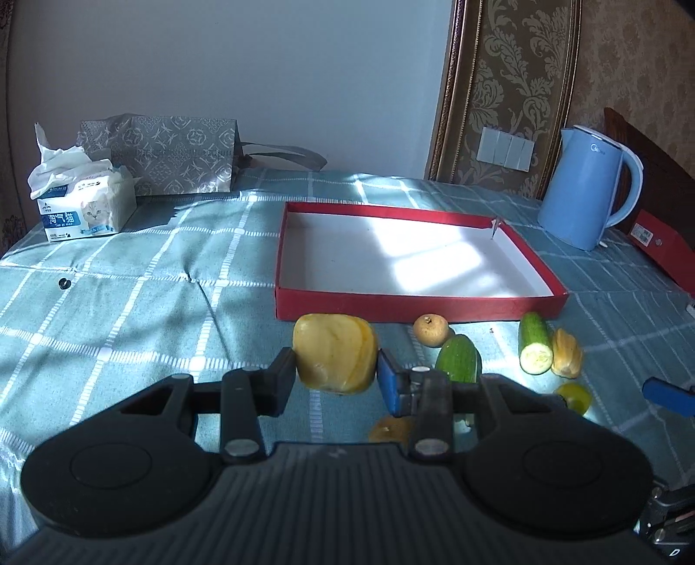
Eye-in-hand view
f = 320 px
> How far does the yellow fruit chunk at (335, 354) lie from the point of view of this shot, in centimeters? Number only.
13.1
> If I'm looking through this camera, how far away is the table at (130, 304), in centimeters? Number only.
26.1
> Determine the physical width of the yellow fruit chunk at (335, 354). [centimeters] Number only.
3.6
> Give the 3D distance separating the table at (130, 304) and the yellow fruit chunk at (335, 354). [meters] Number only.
0.234
